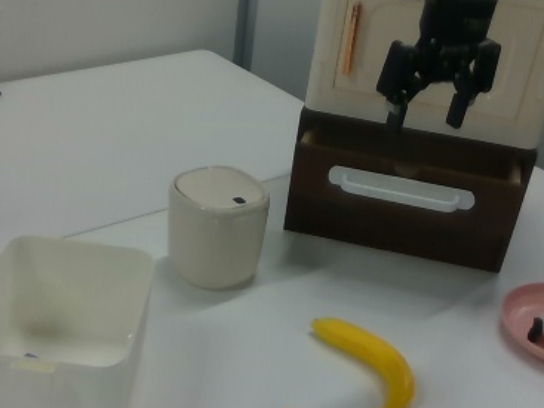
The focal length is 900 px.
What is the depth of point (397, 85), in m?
1.00
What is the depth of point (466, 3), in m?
0.96
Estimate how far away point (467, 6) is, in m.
0.96
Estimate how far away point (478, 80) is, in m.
1.07
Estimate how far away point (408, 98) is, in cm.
101.9
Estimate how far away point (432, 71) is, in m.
1.01
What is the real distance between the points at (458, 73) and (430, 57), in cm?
5.3
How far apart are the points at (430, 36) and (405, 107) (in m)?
0.08
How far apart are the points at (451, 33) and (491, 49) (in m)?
0.09
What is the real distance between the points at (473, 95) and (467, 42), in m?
0.10
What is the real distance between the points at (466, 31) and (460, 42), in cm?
1.2
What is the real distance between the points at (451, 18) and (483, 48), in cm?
9.2
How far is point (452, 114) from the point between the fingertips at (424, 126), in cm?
4.4
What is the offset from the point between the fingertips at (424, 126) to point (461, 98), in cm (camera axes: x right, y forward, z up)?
4.4, -0.1, 3.3
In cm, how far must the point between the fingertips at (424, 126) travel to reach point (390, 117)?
5.6
